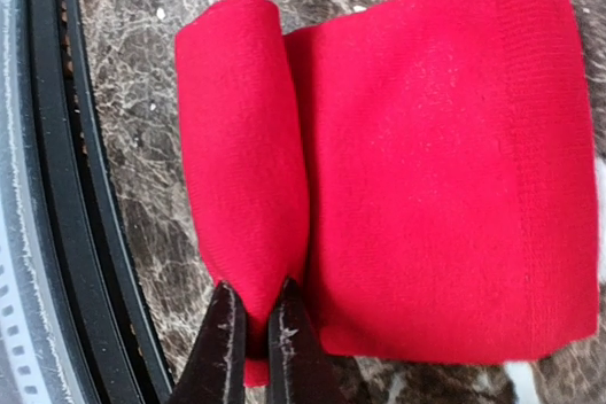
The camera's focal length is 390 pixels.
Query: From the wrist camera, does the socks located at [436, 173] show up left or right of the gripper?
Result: Right
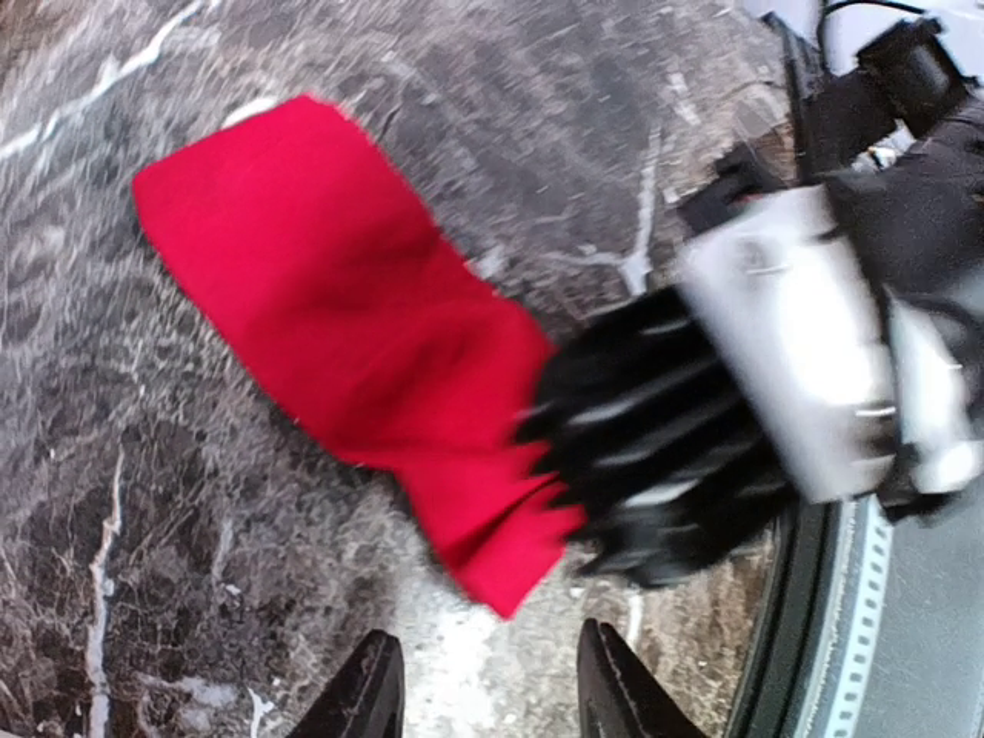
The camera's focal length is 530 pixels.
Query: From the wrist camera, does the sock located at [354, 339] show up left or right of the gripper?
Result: Left
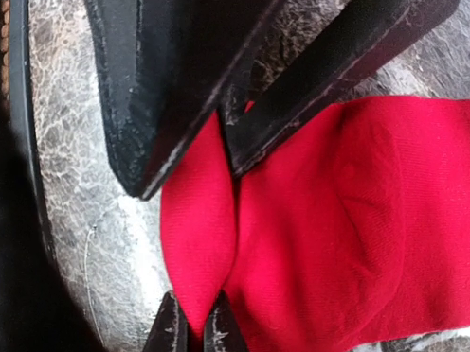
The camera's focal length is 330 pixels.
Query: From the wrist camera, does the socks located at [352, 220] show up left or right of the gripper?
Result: Right
